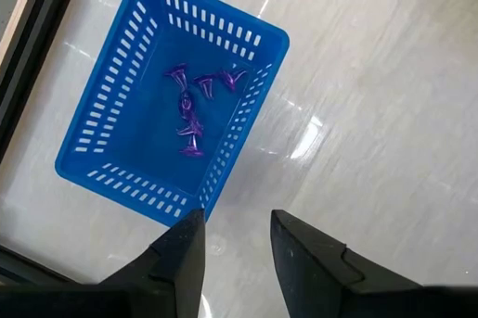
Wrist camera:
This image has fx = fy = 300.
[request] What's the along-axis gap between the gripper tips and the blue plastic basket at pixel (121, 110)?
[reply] 6.0 in.
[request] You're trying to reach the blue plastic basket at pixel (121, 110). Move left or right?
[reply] Left.
